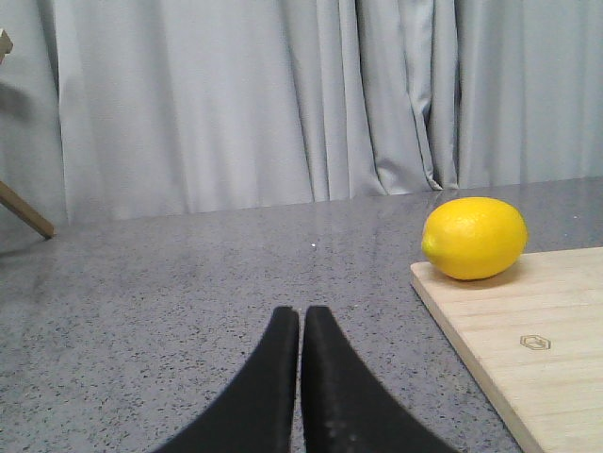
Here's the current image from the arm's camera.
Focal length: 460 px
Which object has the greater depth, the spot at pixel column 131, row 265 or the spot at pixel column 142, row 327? The spot at pixel column 131, row 265.
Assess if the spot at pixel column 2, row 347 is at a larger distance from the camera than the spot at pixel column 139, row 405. Yes.
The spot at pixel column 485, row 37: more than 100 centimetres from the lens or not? No.
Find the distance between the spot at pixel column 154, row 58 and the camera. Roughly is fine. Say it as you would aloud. Sixty-eight centimetres.
